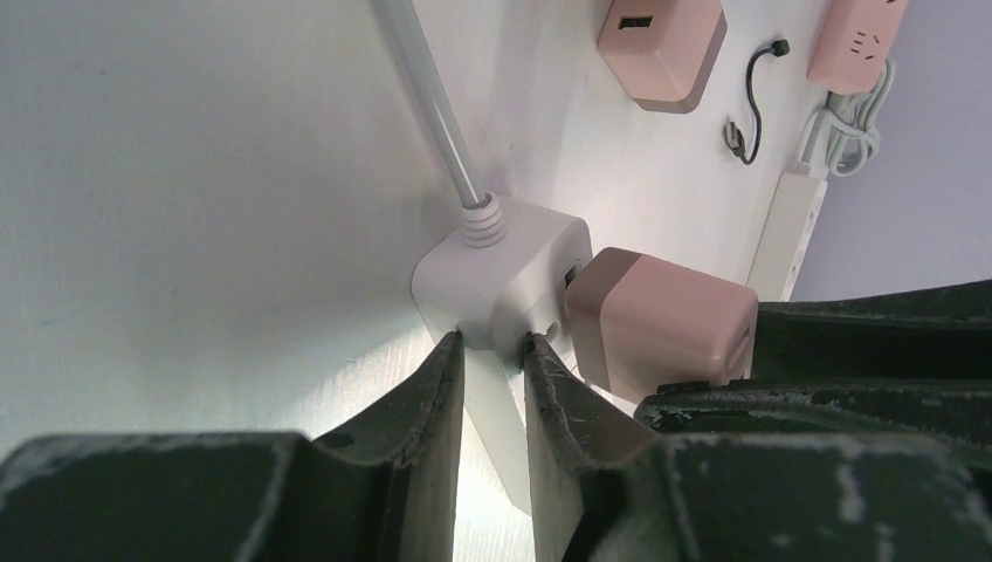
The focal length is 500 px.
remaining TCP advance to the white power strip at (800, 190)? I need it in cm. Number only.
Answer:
25.6
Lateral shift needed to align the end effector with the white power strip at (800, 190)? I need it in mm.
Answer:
right 265
